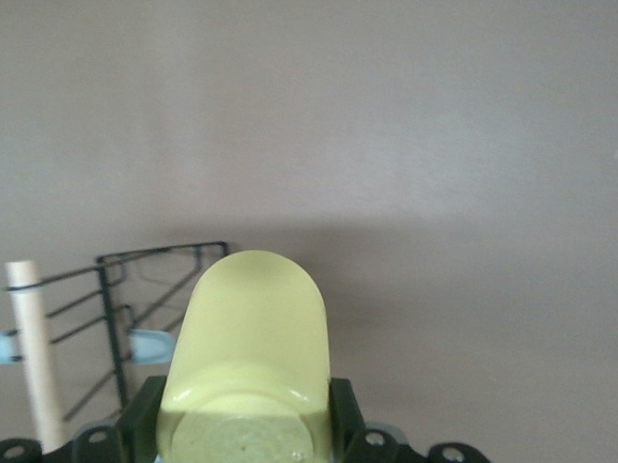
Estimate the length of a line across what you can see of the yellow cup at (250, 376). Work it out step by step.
Actual size ≈ 5.5 cm
Edge pixels: (168, 376), (328, 376)
Size in the image = 328 − 168 = 160 px
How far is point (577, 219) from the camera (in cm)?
32.8
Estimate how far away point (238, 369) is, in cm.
12.8
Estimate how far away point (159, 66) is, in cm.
37.4
